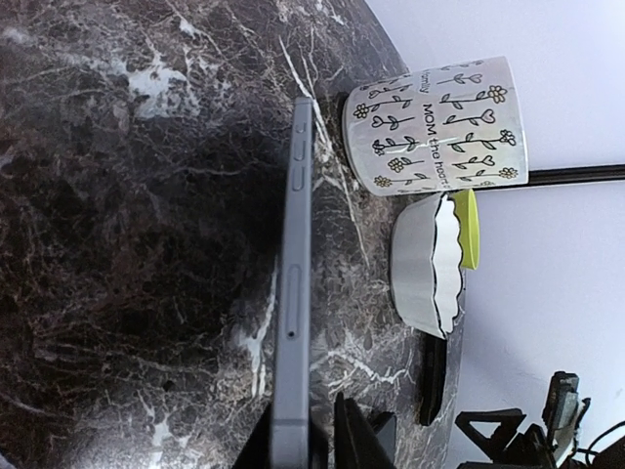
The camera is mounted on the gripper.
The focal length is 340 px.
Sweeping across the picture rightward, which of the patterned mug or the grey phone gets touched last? The patterned mug
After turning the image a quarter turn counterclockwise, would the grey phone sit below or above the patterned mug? Below
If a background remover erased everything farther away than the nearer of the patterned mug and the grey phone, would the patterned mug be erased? Yes
